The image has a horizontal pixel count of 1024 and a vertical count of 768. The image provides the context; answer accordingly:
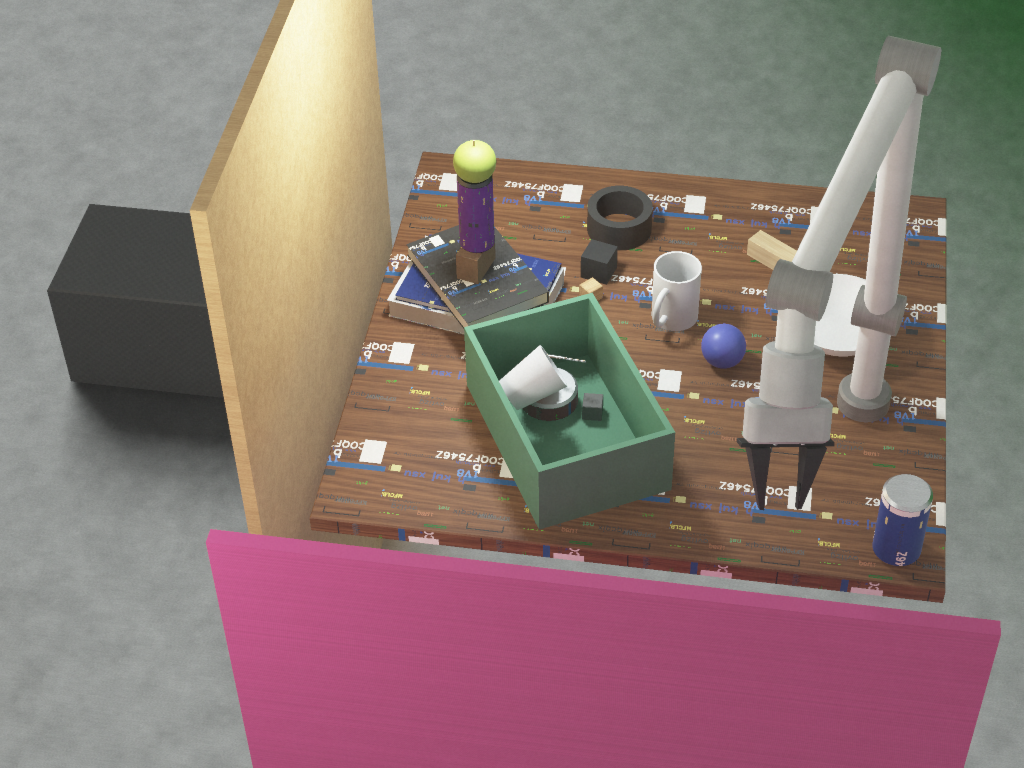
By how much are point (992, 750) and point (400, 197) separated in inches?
72.51

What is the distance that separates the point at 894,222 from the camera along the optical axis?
2.434m

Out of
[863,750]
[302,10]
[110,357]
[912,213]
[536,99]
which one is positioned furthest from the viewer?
[536,99]

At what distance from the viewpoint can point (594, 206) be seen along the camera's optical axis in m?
3.012

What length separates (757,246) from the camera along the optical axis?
9.733 feet

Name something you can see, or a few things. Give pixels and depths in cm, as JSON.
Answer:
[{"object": "cup", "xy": [532, 379], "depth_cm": 263.7}, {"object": "mug", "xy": [676, 291], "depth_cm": 281.9}]

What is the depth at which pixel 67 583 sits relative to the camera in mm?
3526

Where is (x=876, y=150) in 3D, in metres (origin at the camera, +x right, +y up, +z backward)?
(0.424, 0.272, -2.190)

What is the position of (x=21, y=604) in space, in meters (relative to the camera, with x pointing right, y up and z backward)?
(-0.910, -0.409, -3.494)

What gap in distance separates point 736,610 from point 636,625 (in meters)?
0.121

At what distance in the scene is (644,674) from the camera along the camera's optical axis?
7.243 feet

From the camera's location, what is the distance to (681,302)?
2836mm

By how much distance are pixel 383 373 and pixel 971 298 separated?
168.8cm

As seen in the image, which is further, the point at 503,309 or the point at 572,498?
the point at 503,309

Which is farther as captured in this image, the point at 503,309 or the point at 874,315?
the point at 503,309

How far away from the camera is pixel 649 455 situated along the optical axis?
2.583 meters

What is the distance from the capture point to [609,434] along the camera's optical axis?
2727 millimetres

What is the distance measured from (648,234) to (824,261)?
87.1cm
